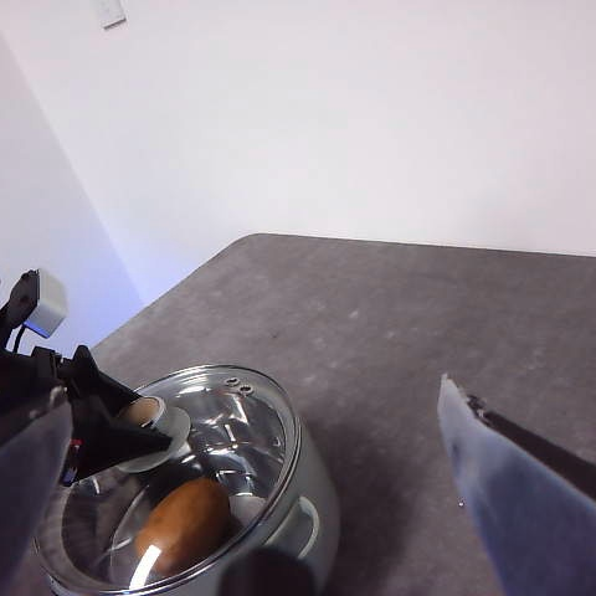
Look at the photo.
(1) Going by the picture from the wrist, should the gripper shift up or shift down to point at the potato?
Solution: down
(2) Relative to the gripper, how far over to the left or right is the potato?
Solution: left 6.4 cm
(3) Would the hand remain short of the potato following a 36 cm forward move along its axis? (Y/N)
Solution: N
